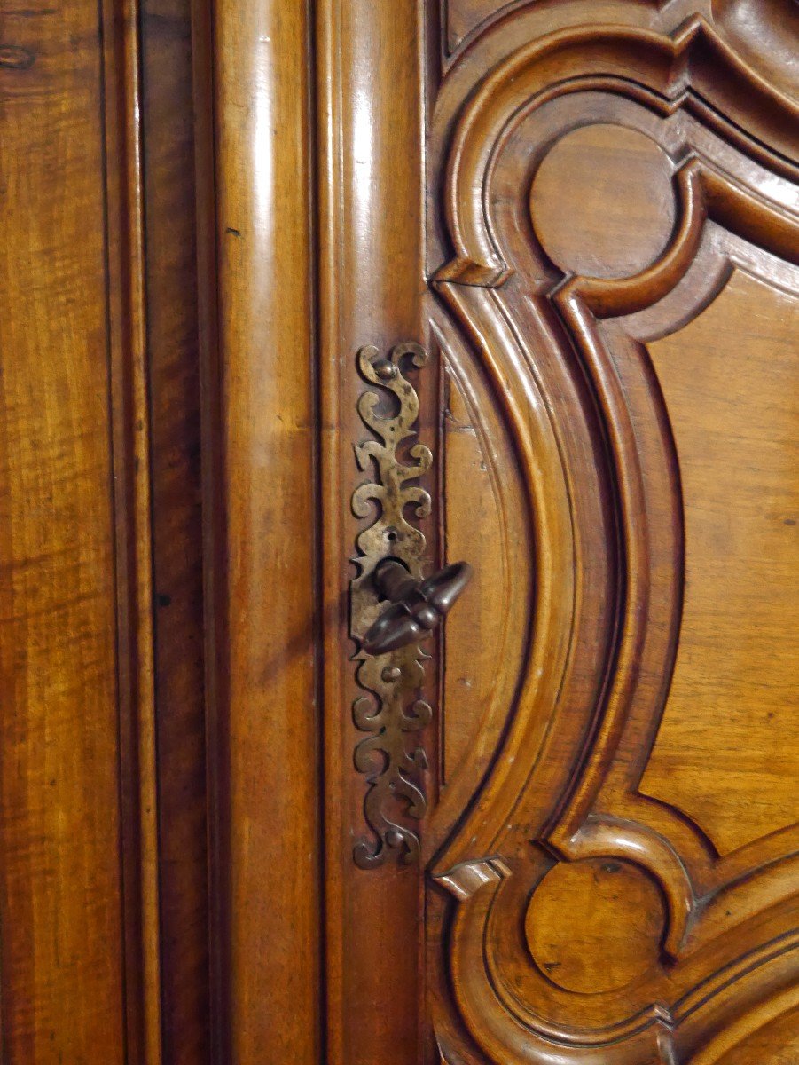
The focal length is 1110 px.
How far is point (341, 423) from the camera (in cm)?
51.8
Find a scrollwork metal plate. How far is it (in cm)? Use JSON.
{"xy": [397, 666], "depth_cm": 53.1}
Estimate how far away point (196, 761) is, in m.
0.526
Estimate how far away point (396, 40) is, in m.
0.516
